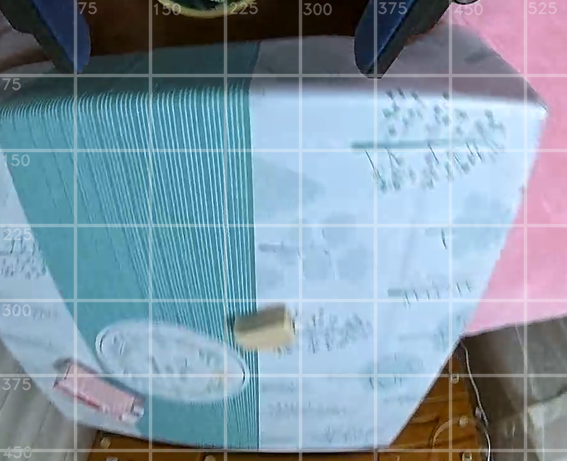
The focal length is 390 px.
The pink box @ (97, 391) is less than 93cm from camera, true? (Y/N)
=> Y
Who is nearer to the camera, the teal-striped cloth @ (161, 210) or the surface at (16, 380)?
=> The closer one is the teal-striped cloth @ (161, 210).
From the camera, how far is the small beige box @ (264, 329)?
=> I'd estimate 38.3cm.
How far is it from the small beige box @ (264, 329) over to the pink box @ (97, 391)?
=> Roughly 30.9cm.
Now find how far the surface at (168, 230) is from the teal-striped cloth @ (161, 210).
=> Best guess: 2.2cm.
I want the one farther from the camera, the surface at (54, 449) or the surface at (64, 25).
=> The more distant is the surface at (54, 449).
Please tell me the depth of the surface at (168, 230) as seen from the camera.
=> About 33.4cm from the camera.
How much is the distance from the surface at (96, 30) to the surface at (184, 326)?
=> Close to 78.7cm.
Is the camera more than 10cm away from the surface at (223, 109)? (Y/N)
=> Y
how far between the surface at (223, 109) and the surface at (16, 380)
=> Somewhere around 80.9cm.
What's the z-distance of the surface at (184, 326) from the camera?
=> Approximately 42.3cm.
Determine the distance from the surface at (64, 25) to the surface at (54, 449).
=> It comes to 110.6cm.
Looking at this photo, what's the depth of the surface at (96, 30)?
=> Somewhere near 79.8cm.
